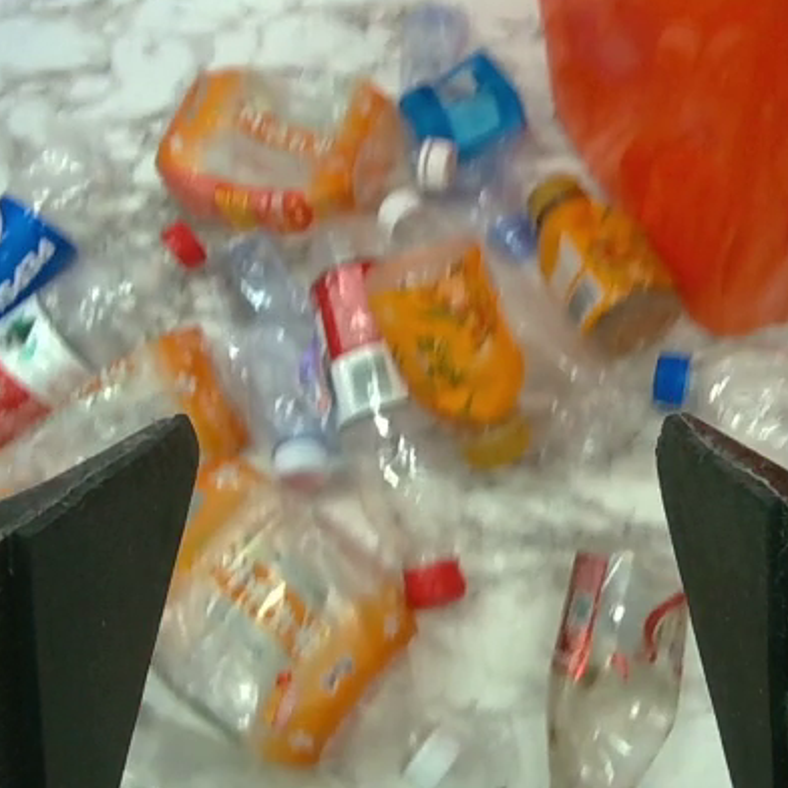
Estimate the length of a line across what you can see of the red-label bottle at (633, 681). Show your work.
True span ~ 6.1 cm
Endpoints: (553, 673), (679, 686)
Apparent span = sqrt((679 - 553)**2 + (686 - 673)**2) = 127 px
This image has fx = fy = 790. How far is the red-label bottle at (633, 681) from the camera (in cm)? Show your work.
Depth = focal length * true span / apparent span = 790 * 6.1 / 127 = 37.9 cm
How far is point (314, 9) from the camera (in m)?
0.652
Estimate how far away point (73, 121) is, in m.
0.639
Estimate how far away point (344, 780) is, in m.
0.404
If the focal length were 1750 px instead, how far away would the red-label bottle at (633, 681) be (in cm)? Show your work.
Depth = focal length * true span / apparent span = 1750 * 6.1 / 127 = 84.1 cm
